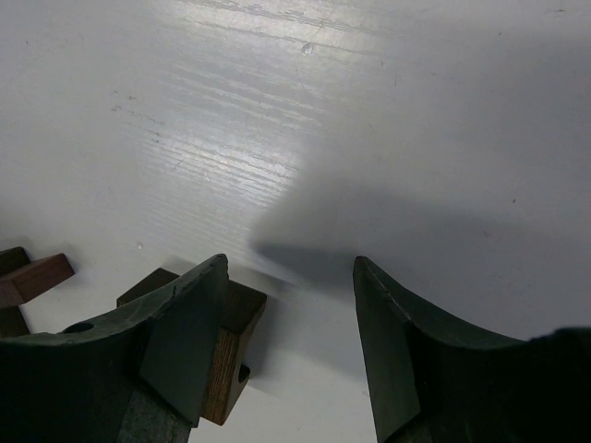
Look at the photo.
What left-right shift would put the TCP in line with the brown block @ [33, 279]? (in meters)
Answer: left by 0.132
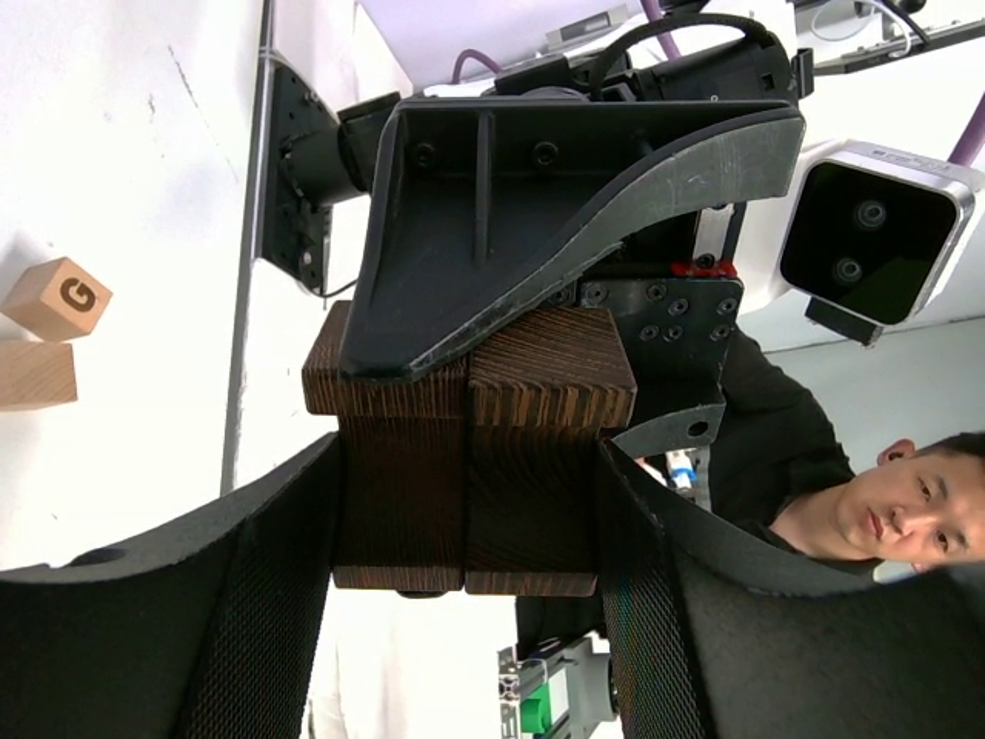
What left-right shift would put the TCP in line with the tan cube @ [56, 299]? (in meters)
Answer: left by 0.209
